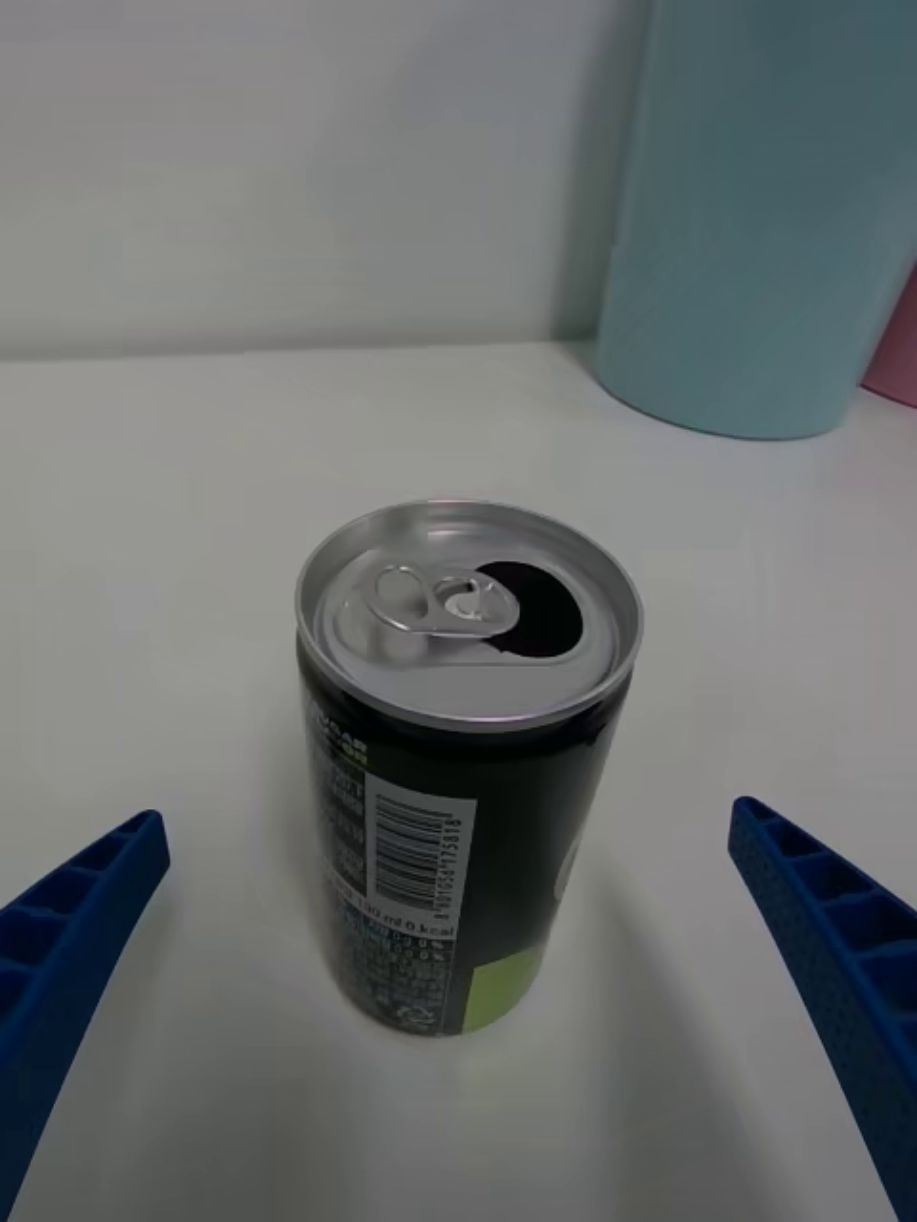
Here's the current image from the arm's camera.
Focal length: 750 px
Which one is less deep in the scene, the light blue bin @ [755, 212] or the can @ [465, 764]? can
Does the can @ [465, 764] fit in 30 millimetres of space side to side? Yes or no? no
